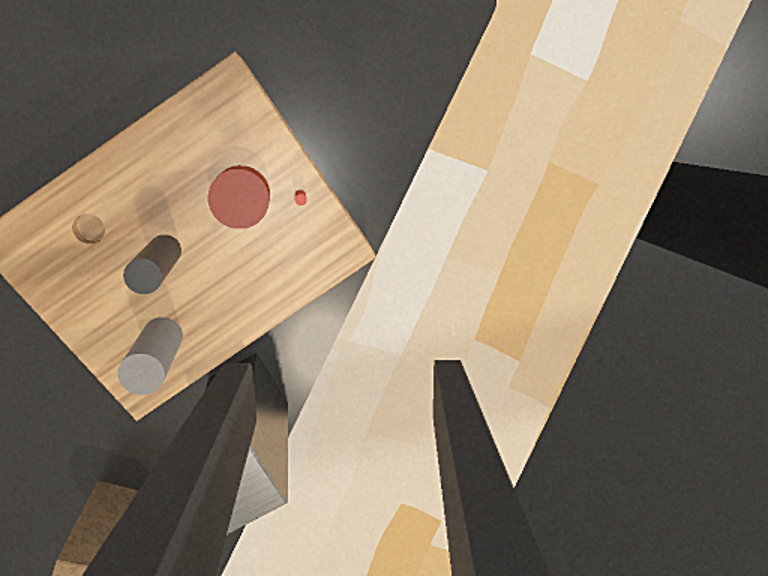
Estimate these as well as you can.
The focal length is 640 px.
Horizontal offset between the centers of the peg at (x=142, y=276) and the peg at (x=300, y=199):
6.3 centimetres
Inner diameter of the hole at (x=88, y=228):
1.3 centimetres
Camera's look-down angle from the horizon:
72°
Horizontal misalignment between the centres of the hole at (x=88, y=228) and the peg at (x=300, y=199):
9.1 centimetres
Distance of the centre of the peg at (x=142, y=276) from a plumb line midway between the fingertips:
6.7 centimetres
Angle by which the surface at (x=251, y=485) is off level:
0°
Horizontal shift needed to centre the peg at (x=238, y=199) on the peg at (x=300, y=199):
2.5 centimetres
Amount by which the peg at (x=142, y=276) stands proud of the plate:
4.5 centimetres
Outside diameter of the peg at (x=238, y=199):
2.5 centimetres
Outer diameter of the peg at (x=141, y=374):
1.7 centimetres
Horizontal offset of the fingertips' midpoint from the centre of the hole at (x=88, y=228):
9.9 centimetres
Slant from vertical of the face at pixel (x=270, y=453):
0°
